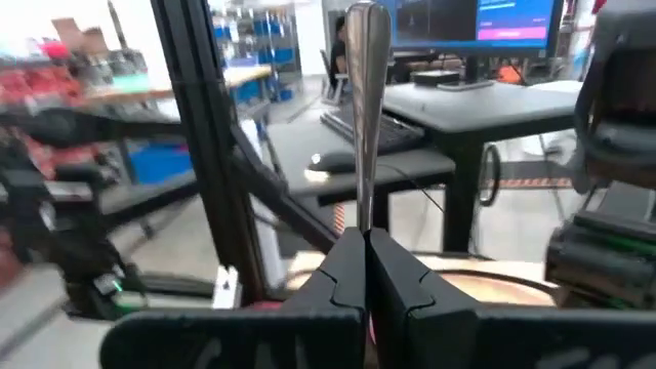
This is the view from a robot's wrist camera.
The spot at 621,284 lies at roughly 27 centimetres from the camera.
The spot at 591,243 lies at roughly 29 centimetres from the camera.
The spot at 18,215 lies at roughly 36 centimetres from the camera.
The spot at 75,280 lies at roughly 43 centimetres from the camera.
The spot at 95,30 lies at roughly 284 centimetres from the camera.
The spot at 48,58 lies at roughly 255 centimetres from the camera.
